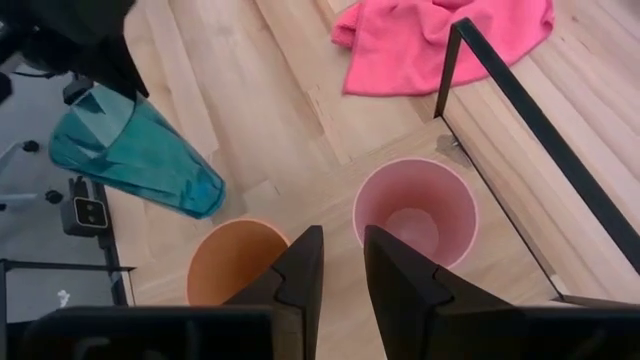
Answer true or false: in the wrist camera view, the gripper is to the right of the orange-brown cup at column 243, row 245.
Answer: true
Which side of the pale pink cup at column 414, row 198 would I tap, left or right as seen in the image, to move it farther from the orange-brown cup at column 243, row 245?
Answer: left
